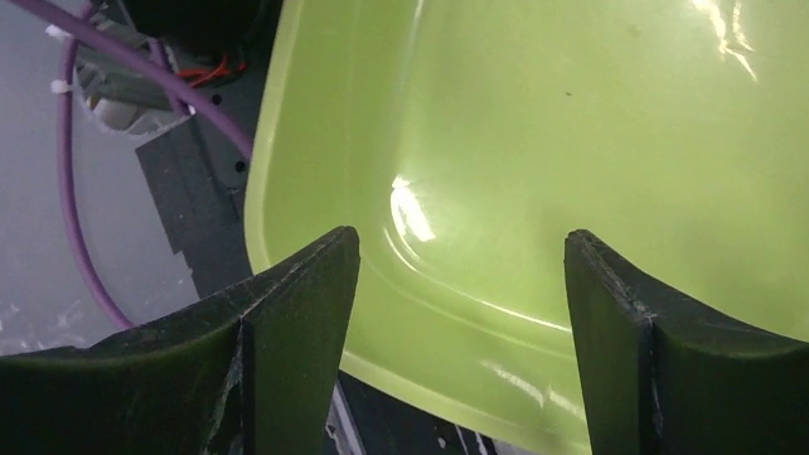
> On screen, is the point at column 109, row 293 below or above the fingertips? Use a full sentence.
In the picture, the point at column 109, row 293 is below the fingertips.
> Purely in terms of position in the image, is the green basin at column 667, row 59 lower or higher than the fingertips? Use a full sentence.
In the image, the green basin at column 667, row 59 appears higher than the fingertips.
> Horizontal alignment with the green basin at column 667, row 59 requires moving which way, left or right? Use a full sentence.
To center on the green basin, the arm must translate right.
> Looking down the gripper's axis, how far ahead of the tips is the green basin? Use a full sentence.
The gripper's remaining advance to be level with the green basin is 13.7 centimetres.
